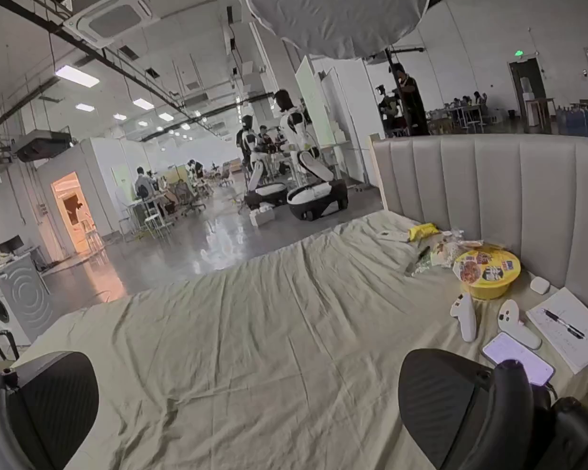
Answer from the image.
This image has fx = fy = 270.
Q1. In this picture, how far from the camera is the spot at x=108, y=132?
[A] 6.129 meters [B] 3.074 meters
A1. [A] 6.129 meters

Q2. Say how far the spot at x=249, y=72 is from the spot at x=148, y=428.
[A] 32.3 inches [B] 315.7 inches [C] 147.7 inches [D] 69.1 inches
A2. [B] 315.7 inches

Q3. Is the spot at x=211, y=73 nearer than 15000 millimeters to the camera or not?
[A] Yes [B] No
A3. [A] Yes

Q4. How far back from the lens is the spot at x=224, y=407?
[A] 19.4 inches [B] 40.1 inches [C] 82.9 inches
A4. [A] 19.4 inches

